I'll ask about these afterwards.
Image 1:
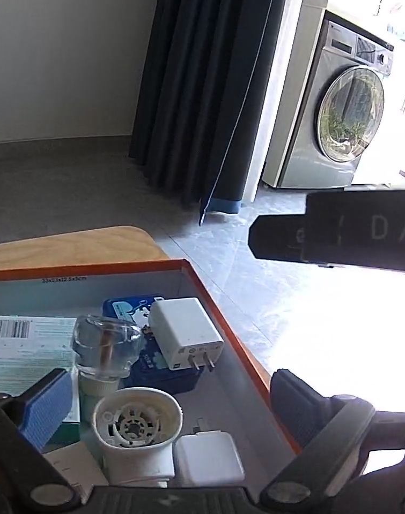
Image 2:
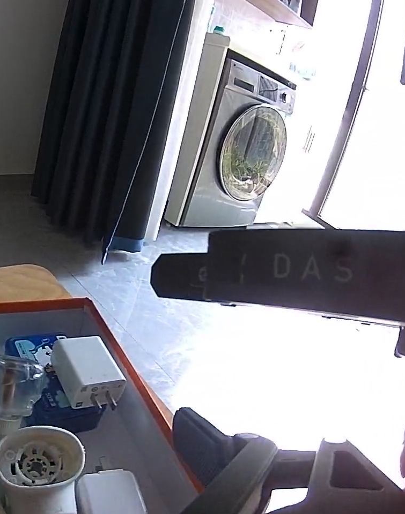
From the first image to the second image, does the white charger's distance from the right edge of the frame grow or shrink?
grow
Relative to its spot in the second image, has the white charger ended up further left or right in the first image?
right
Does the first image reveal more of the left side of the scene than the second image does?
yes
